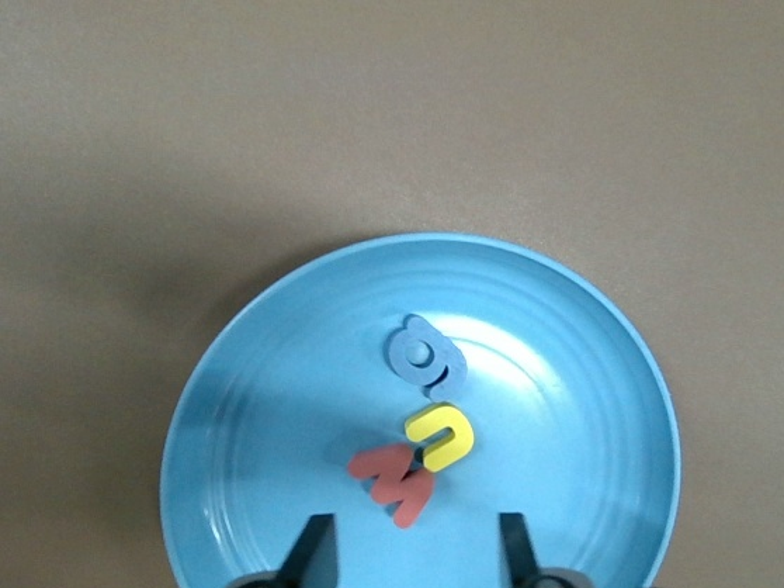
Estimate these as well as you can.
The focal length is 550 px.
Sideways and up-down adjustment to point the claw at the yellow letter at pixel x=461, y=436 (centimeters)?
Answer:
right: 1.5 cm, up: 1.6 cm
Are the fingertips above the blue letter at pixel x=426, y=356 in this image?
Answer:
no
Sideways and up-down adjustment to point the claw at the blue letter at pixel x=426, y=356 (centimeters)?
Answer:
right: 0.1 cm, up: 4.7 cm
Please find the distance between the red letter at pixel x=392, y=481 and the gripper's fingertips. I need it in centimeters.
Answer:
5.3 cm
